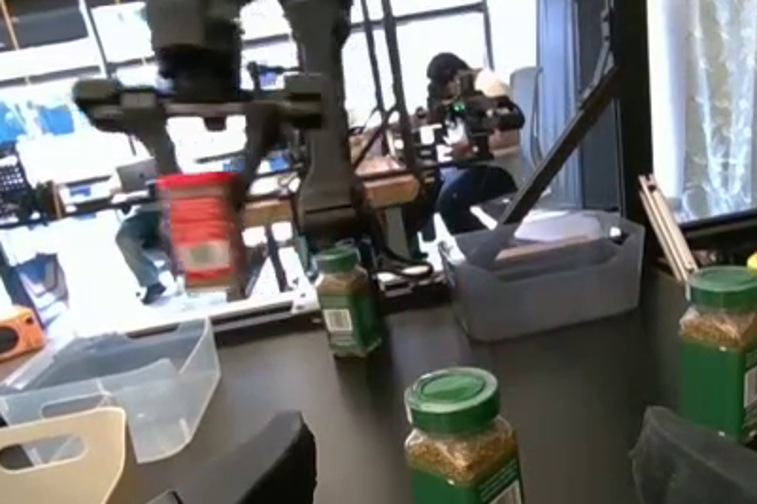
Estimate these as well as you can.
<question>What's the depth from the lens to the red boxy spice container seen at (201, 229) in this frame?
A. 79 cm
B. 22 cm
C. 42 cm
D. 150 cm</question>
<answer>C. 42 cm</answer>
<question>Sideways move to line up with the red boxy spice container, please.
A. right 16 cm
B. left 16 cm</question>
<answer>B. left 16 cm</answer>
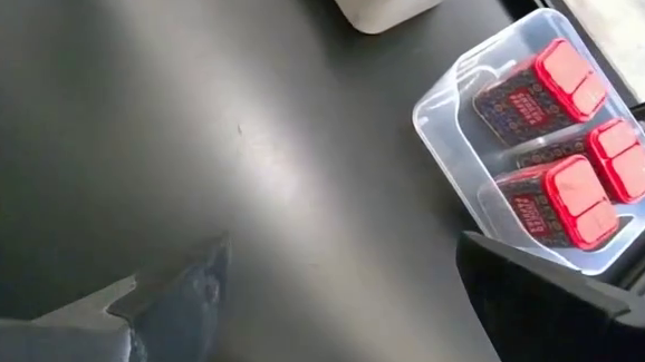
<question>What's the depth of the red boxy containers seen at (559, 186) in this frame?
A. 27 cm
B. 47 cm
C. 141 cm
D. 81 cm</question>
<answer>A. 27 cm</answer>
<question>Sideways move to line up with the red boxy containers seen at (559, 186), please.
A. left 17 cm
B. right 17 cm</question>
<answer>B. right 17 cm</answer>
